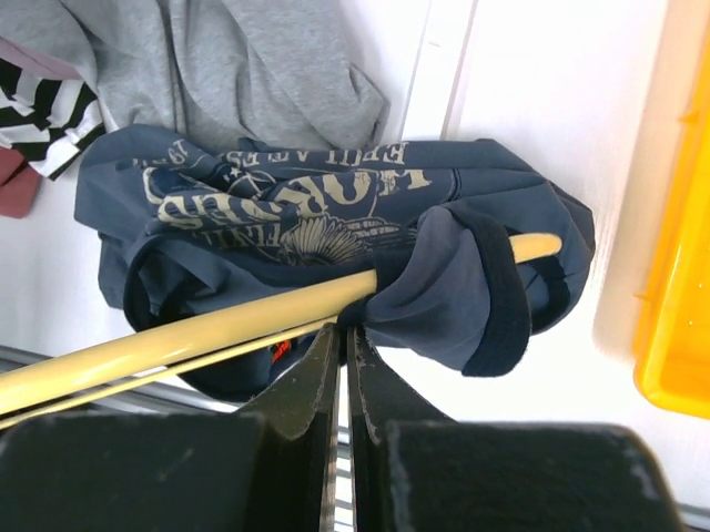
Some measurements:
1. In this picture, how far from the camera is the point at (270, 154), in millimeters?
Approximately 326 mm.
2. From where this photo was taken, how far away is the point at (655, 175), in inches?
Somewhere near 12.3 in.
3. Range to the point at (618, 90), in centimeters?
It's roughly 31.3 cm from the lens.
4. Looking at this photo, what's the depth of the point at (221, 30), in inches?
Estimated at 13.3 in.
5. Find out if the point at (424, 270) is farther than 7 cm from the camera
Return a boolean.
true
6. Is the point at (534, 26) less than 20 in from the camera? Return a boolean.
true
